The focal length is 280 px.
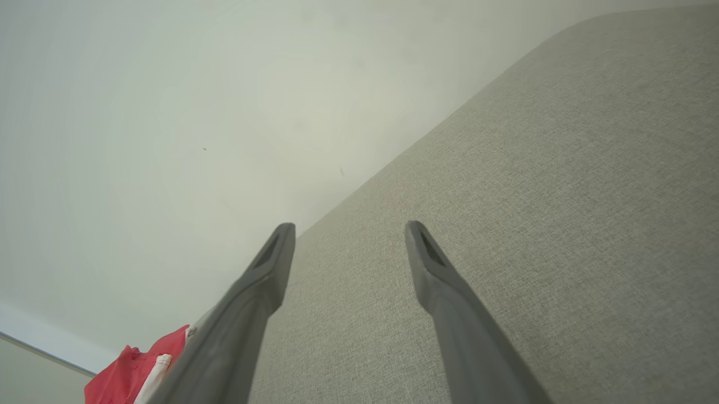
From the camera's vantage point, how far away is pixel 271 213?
69.8 cm

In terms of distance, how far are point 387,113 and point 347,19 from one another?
0.594ft

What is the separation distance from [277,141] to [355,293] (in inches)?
17.35

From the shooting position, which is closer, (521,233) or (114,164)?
(521,233)

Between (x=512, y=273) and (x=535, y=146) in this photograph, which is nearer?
(x=512, y=273)

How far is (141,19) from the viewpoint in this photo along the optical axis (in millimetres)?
488

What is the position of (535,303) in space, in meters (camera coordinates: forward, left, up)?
(0.171, -0.111, -0.051)

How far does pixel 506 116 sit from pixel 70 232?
106.1 centimetres

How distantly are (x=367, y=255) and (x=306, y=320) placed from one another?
103mm

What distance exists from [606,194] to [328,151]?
20.30 inches

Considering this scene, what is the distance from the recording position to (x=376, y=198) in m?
0.40

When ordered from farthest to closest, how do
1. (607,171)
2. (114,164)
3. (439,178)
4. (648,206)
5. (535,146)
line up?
(114,164), (439,178), (535,146), (607,171), (648,206)

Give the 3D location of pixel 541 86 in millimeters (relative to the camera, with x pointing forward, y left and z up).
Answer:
(313, -212, 160)

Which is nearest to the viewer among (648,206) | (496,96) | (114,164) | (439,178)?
(648,206)

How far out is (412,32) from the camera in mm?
500

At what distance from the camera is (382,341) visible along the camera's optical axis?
231mm

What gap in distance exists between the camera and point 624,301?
5.55 inches

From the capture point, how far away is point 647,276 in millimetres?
140

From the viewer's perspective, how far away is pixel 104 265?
78.5 centimetres

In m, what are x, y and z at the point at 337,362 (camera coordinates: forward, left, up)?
(0.250, 0.020, -0.128)

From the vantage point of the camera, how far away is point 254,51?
1.687ft

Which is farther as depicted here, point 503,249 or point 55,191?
point 55,191

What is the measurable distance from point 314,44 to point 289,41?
4.8cm
